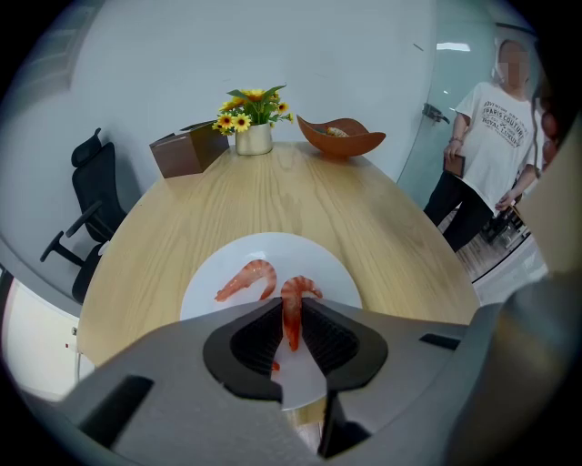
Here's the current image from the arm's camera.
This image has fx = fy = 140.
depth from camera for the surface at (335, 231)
17.1 cm

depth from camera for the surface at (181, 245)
14.9 cm

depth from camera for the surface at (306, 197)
21.5 cm

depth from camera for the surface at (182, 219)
17.8 cm

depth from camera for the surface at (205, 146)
27.3 cm

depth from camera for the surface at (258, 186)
23.6 cm

